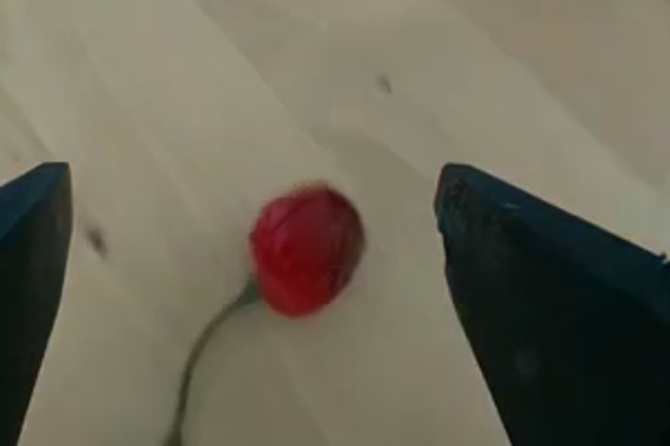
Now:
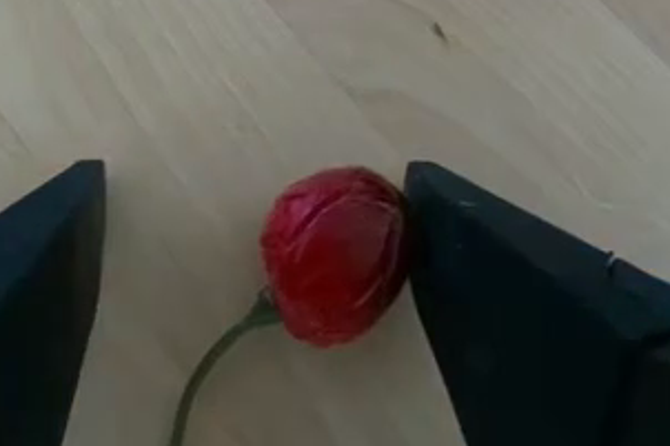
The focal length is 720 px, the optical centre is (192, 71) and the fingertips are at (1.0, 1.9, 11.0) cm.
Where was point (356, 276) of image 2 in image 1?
[320, 262]
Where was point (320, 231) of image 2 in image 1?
[293, 229]
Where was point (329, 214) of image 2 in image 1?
[300, 215]
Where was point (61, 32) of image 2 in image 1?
[93, 88]
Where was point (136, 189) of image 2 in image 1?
[150, 205]
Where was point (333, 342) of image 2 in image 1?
[302, 313]
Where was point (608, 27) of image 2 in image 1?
[522, 82]
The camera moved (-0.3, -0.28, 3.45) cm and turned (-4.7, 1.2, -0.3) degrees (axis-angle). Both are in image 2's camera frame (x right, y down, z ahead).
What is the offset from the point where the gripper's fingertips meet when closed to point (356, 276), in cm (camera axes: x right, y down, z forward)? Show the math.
Same point in image 1: (320, 262)
Lens distortion: small
Without the rotation = (320, 262) rotated by (4.7, -1.2, 0.3) degrees = (302, 200)
Disparity in y = 200 − 276 = -76 px
Pixels from centre = 200 − 71 = 129 px
Depth = (focal length × move down − pixels from centre × move ahead) / disparity = (720 × (-0.28) − 129 × 3.45) / (-76) = (-201.6 − 445.05) / (-76) = -646.65 / (-76) = 8.5 cm
Right of the camera = (x − centre x) × depth / focal length = (356 − 192) × 8.5 / 720 = 1.9 cm
Down from the camera = (y − centre y) × depth / focal length = (276 − 71) × 8.5 / 720 = 2.4 cm
Offset = (right, down, depth) − fingertips = (1.9, 2.4, 8.5) − (1.0, 1.9, 11.0) = (0.9, 0.5, -2.5) cm
Between the fingers? yes
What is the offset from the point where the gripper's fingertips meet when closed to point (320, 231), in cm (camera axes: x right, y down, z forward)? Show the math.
Same point in image 1: (293, 229)
Lens distortion: small
Without the rotation = (293, 229) rotated by (4.7, -1.2, 0.3) degrees = (276, 168)
Disparity in y = 168 − 231 = -63 px
Pixels from centre = 168 − 71 = 97 px
Depth = (focal length × move down − pixels from centre × move ahead) / disparity = (720 × (-0.28) − 97 × 3.45) / (-63) = (-201.6 − 334.65) / (-63) = -536.25 / (-63) = 8.5 cm
Right of the camera = (x − centre x) × depth / focal length = (320 − 192) × 8.5 / 720 = 1.5 cm
Down from the camera = (y − centre y) × depth / focal length = (231 − 71) × 8.5 / 720 = 1.9 cm
Offset = (right, down, depth) − fingertips = (1.5, 1.9, 8.5) − (1.0, 1.9, 11.0) = (0.5, 0.0, -2.5) cm
Between the fingers? yes
